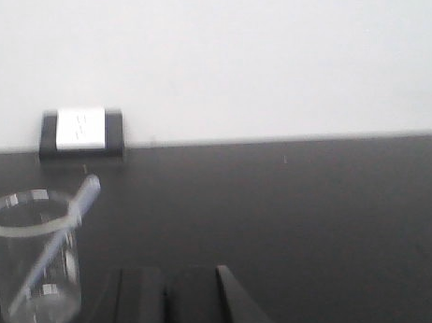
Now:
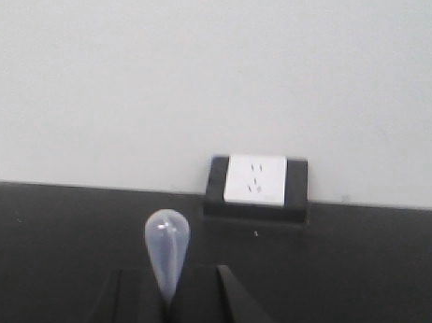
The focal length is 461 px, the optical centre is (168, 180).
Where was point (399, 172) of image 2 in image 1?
[187, 114]
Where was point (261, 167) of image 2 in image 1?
[85, 118]
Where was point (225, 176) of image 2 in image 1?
[56, 129]
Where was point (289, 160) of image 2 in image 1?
[107, 112]
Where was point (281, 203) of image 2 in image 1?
[103, 146]
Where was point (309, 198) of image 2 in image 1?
[125, 141]
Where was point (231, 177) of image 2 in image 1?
[60, 129]
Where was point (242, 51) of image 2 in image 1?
[57, 23]
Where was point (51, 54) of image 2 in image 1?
out of view
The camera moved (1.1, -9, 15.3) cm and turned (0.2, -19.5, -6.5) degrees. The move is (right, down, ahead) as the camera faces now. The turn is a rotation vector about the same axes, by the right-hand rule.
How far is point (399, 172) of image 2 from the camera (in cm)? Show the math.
Same point in image 1: (187, 114)
Lens distortion: small
Corrected for the turn = (187, 114) rotated by (-0.2, 19.5, 6.5) degrees = (361, 123)
Disparity in y = 123 - 172 = -49 px
Pixels from centre = 123 - 180 = -57 px
Depth = (focal length * move down - pixels from centre * move ahead) / disparity = (461 * (-9) - (-57) * 15.3) / (-49) = (-4149 - (-872.1)) / (-49) = -3276.9 / (-49) = 66.9 cm
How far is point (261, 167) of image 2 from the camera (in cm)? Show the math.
Same point in image 1: (85, 118)
Lens distortion: small
Corrected for the turn = (85, 118) rotated by (-0.2, 19.5, 6.5) degrees = (251, 120)
Disparity in y = 120 - 167 = -47 px
Pixels from centre = 120 - 180 = -60 px
Depth = (focal length * move down - pixels from centre * move ahead) / disparity = (461 * (-9) - (-60) * 15.3) / (-47) = (-4149 - (-918)) / (-47) = -3231 / (-47) = 68.7 cm
